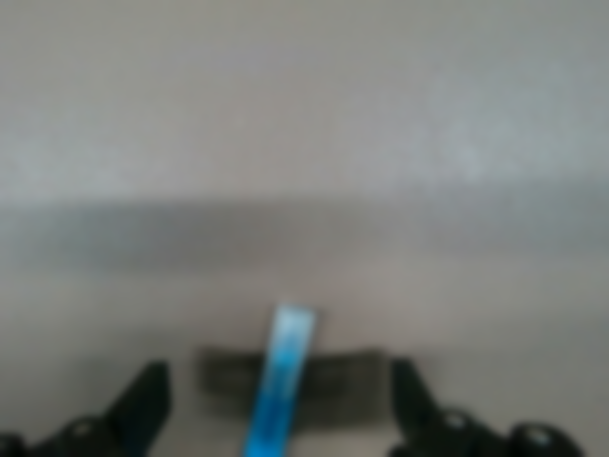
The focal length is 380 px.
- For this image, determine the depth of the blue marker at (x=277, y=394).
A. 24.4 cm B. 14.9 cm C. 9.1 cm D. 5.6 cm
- B.
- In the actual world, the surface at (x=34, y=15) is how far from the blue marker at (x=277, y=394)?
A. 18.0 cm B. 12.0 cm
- A.
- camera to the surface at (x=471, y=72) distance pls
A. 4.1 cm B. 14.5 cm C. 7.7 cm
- B.
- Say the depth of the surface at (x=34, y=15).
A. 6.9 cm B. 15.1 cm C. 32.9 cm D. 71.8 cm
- B.
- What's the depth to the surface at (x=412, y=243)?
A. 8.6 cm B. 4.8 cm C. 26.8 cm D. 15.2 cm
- D.
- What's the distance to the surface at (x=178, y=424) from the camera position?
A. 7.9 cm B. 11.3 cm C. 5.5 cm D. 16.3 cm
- D.
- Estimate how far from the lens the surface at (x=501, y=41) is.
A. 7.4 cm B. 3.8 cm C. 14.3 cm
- C.
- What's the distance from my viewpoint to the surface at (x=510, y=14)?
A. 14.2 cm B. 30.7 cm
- A.
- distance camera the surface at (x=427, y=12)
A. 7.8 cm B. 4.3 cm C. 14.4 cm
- C.
